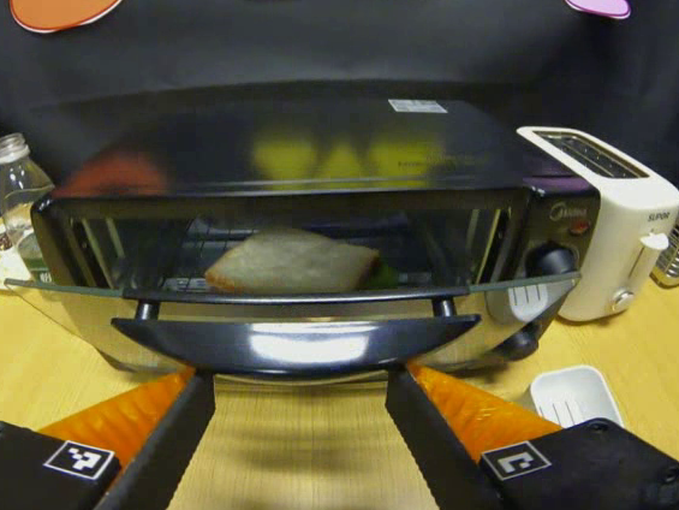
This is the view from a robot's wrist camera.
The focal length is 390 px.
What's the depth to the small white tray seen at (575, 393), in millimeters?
227 mm
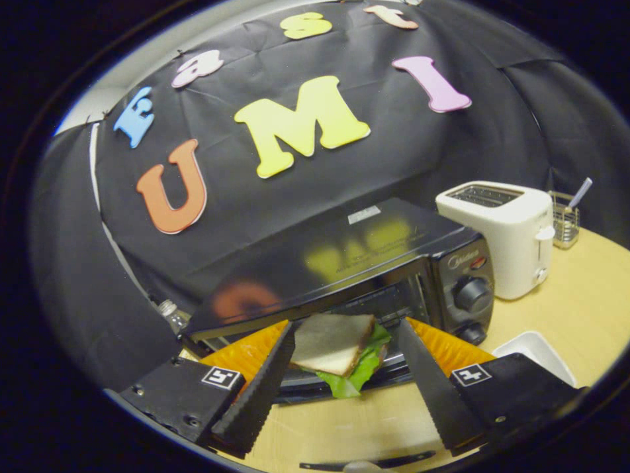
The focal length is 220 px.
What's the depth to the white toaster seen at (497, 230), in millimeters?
203 mm
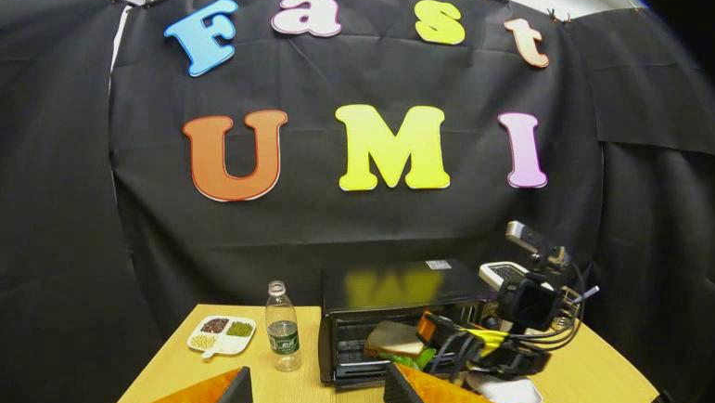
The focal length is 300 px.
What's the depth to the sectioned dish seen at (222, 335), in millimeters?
550 mm
